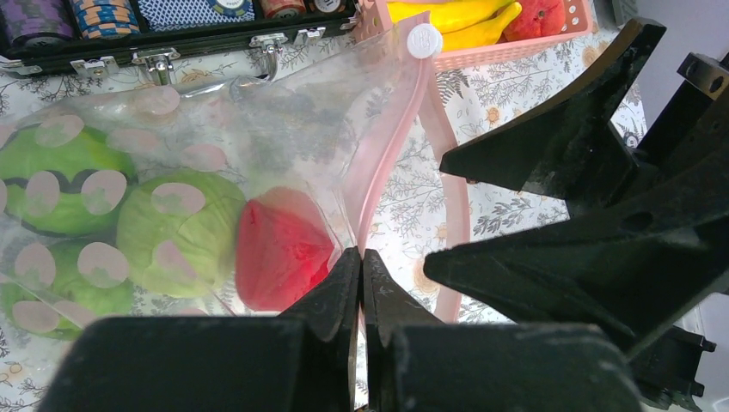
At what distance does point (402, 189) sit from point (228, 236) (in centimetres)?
21.9

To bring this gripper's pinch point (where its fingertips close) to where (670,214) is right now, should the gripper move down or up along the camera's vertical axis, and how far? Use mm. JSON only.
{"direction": "up", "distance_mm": 17}

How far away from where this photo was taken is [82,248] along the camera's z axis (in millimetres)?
236

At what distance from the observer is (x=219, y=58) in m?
0.347

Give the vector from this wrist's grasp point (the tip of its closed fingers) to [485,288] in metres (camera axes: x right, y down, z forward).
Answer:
(0.051, 0.013, 0.001)

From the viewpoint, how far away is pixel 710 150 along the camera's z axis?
0.125 m

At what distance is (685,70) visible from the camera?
159 mm

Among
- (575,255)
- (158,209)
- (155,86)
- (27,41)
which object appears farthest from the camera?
(155,86)

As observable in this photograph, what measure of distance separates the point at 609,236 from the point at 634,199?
0.014 metres

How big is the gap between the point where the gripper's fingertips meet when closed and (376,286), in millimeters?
48

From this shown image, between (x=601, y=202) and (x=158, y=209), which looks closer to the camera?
(x=601, y=202)

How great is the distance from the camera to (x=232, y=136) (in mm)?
343

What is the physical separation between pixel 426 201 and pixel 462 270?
11.37 inches

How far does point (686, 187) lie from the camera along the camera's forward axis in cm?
10.6

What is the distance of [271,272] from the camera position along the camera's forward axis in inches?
9.42

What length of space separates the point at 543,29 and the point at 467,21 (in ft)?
0.330

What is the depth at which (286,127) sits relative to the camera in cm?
35.6

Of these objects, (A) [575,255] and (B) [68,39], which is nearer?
(A) [575,255]

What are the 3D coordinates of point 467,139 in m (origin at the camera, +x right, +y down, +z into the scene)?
(0.127, -0.089, 0.464)

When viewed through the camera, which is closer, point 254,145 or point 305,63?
point 254,145

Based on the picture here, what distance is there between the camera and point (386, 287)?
0.326 ft

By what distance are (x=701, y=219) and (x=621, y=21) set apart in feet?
2.195

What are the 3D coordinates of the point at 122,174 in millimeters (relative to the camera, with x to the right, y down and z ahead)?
(-166, -24, 250)

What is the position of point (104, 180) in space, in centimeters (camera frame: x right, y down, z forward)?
(-17.4, -1.9, 24.3)

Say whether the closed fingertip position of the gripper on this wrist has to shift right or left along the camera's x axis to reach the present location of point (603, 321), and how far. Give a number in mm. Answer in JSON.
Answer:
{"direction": "right", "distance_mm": 89}

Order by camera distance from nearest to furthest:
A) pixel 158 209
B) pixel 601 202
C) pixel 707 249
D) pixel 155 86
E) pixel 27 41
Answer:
pixel 707 249
pixel 601 202
pixel 158 209
pixel 27 41
pixel 155 86

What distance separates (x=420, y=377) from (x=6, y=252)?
31.6cm
